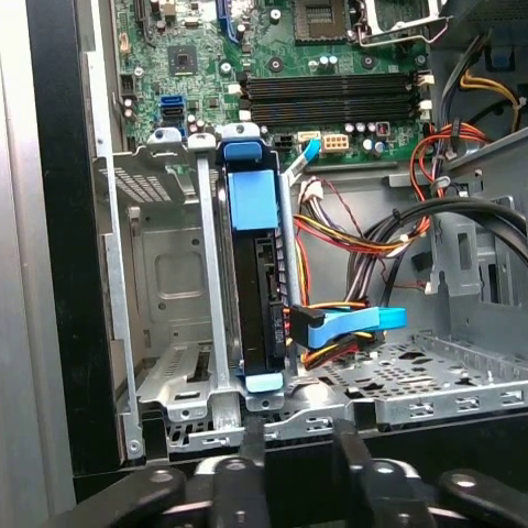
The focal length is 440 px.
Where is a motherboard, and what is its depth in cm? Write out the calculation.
Location: (279, 65)
Opposite edges: (120, 81), (418, 81)
Span in the image = 418 − 120 = 298 px
Real span ≈ 23.5 cm
Depth = focal length × real span ÷ span in the image = 440 × 23.5 ÷ 298 = 34.7 cm
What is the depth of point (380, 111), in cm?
35.2
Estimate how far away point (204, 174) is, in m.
0.204
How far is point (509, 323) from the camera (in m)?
0.291
